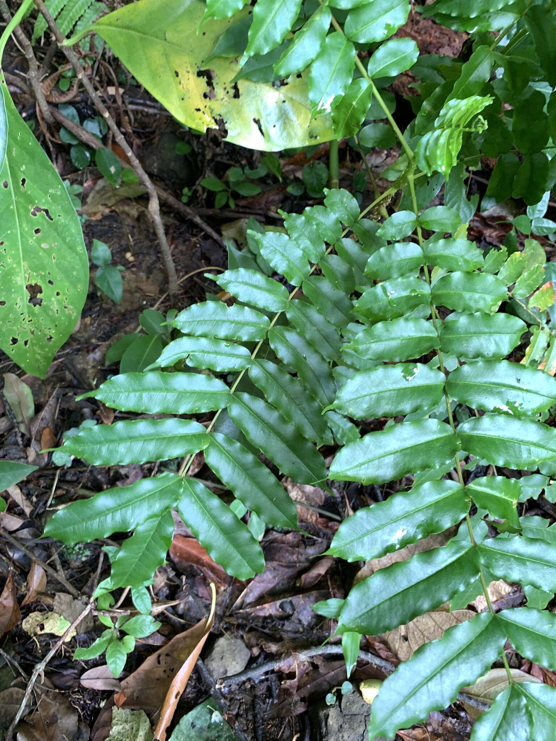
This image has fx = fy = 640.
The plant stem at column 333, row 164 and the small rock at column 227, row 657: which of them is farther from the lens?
plant stem

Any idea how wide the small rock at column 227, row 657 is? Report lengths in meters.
0.033

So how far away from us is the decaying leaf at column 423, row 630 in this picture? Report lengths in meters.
0.572

